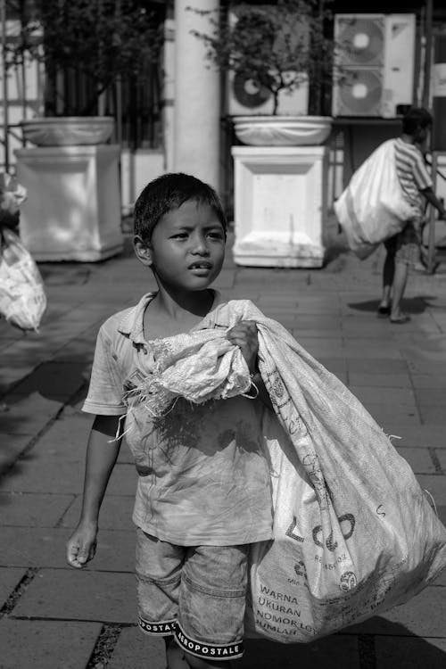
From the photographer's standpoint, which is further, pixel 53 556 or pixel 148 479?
pixel 53 556

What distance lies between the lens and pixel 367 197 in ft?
26.8

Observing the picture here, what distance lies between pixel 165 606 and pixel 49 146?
8912mm

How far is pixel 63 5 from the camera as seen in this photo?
12.6m

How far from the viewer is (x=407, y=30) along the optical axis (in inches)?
594

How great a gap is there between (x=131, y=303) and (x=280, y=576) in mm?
6730

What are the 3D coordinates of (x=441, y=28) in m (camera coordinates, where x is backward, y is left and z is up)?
(-14.75, -2.96, 4.12)

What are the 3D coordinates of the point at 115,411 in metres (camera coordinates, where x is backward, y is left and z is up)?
(-2.71, 0.27, -0.19)

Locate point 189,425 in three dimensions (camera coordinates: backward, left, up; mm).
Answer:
(-2504, 77, -210)

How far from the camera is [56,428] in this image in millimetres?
5500

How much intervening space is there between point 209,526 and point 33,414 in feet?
11.1

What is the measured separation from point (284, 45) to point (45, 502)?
868 centimetres

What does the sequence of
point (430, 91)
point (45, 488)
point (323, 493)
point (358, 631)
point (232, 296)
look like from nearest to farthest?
point (323, 493), point (358, 631), point (45, 488), point (232, 296), point (430, 91)

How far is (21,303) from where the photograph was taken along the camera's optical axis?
5.70 metres

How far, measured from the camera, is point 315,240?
34.4 ft

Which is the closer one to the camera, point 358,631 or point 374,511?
point 374,511

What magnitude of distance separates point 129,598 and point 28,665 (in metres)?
0.50

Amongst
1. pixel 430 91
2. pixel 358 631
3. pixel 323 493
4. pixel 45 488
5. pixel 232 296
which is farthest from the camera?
pixel 430 91

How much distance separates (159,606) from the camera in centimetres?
263

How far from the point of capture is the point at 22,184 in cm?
1102

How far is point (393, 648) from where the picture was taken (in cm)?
320

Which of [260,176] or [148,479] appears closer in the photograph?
[148,479]

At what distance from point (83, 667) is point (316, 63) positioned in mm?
9414
